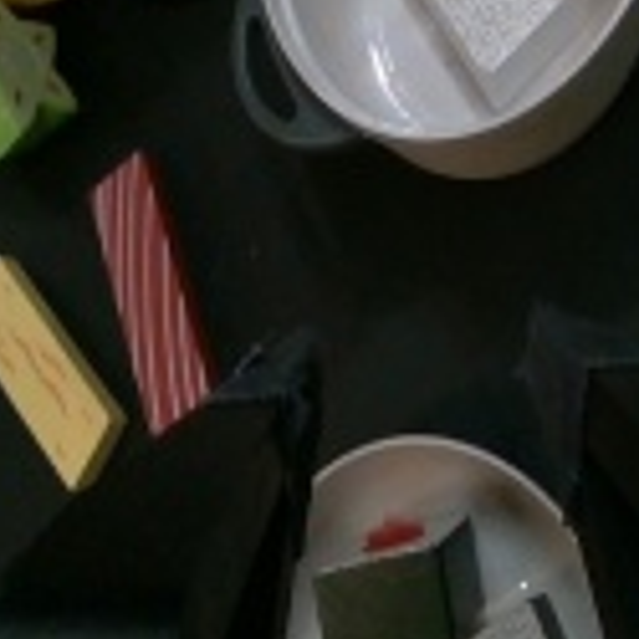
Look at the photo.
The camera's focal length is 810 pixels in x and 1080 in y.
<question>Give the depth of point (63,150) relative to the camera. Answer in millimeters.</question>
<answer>~397 millimeters.</answer>
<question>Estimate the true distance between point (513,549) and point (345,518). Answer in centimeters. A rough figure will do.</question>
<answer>~6 centimeters.</answer>
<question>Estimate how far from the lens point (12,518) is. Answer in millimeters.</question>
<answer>~386 millimeters.</answer>
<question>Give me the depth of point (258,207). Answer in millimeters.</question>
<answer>~344 millimeters.</answer>
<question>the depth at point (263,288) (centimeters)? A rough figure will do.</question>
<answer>~34 centimeters.</answer>
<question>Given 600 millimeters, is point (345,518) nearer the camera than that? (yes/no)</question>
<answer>Yes.</answer>
